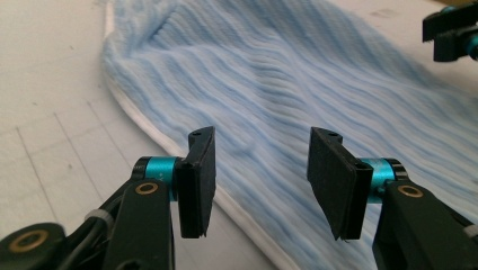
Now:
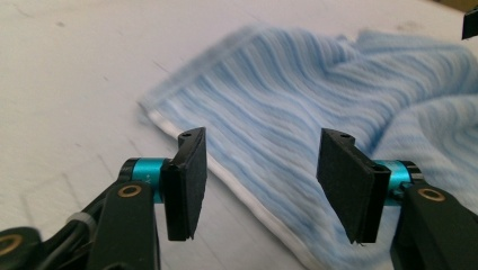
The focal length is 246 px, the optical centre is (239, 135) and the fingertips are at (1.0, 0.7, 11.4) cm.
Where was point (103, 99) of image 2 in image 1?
[65, 65]
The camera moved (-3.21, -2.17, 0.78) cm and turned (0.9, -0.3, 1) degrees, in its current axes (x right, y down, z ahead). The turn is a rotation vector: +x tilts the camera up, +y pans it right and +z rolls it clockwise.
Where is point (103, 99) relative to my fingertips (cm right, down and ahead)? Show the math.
Match in image 1: (65, 65)
Lens distortion: small
With the camera's turn undone = (65, 65) rotated by (-0.9, 0.3, -1) degrees = (67, 72)
Parallax in x = 67 - 103 = -36 px
Pixels from centre = 67 - 239 = -172 px
Depth = (focal length · move right - pixels from centre · move ahead) / parallax = (246 · (-3.21) - (-172) · 0.78) / (-36) = (-789.66 - (-134.16)) / (-36) = -655.5 / (-36) = 18.2 cm
Right of the camera = (x - centre x) · depth / focal length = (103 - 239) · 18.2 / 246 = -10.1 cm
Down from the camera = (y - centre y) · depth / focal length = (99 - 135) · 18.2 / 246 = -2.7 cm
Offset = (right, down, depth) - fingertips = (-10.1, -2.7, 18.2) - (1.0, 0.7, 11.4) = (-11.1, -3.4, 6.8) cm
Between the fingers? no
